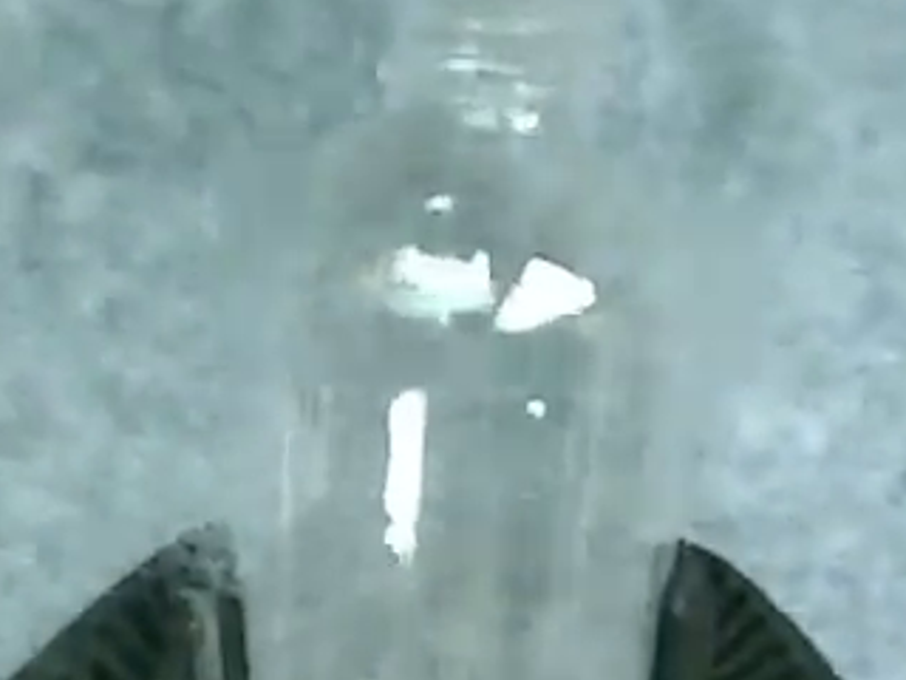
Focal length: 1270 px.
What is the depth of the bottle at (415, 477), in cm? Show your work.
True size: about 3.7 cm
Opposite edges: (287, 464), (644, 502)
Size in the image = sqrt((644 - 287)^2 + (502 - 464)^2) = 359 px
Distance = focal length * true size / size in the image = 1270 * 3.7 / 359 = 13.1 cm
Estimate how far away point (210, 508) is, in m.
0.138
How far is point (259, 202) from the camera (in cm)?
12.7
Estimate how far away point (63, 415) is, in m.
0.136
